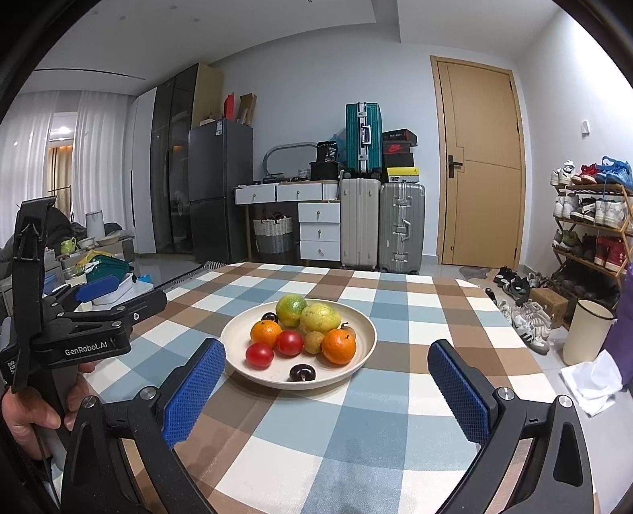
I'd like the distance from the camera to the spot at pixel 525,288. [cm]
Approximately 133.2 cm.
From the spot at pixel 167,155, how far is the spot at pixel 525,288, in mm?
approx 4001 mm
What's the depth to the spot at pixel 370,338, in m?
The spot at pixel 370,338 sits about 0.295 m away.
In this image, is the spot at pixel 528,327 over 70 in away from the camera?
No
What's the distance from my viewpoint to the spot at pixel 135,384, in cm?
I'd say 21.0 cm.
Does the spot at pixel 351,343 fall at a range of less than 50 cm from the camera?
Yes
